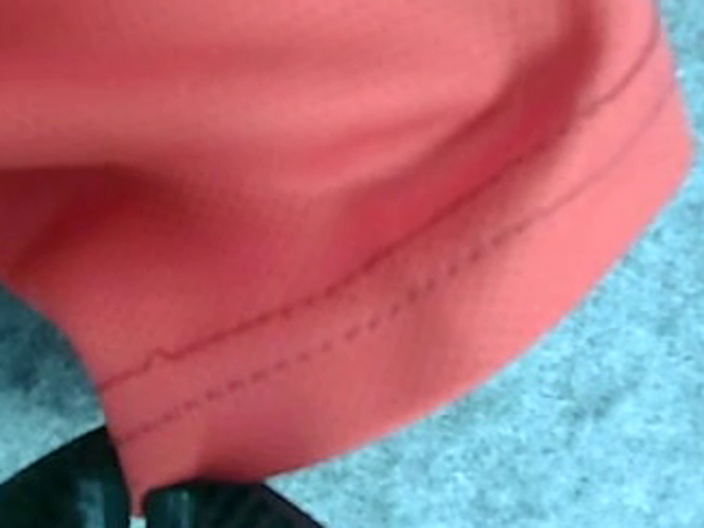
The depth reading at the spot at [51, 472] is 11.1 cm.
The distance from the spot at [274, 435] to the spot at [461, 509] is 4.2 cm.
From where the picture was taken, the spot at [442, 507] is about 14.0 cm away.
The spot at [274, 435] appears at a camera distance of 11.1 cm.
